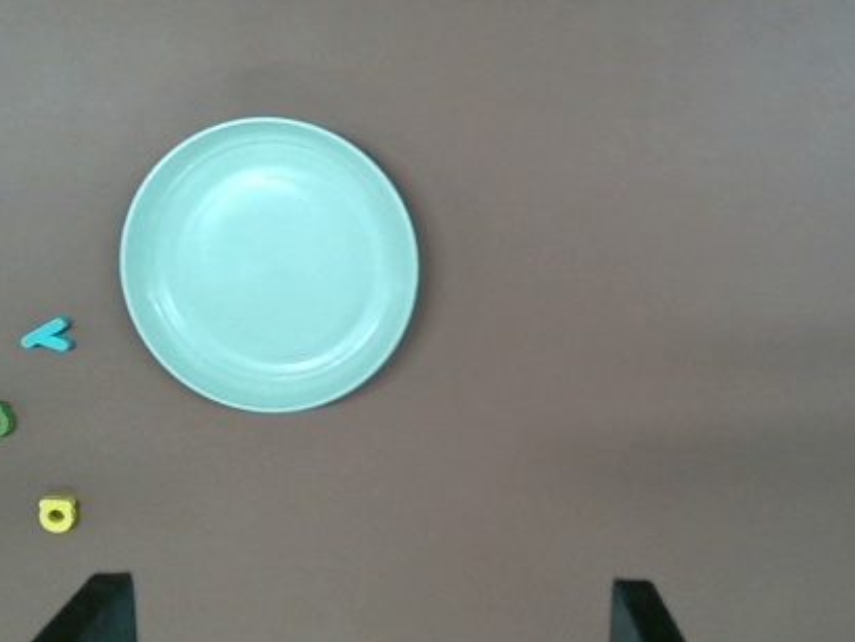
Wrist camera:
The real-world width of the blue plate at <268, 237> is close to 19.7 cm.
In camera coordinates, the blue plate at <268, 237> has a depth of 55.4 cm.
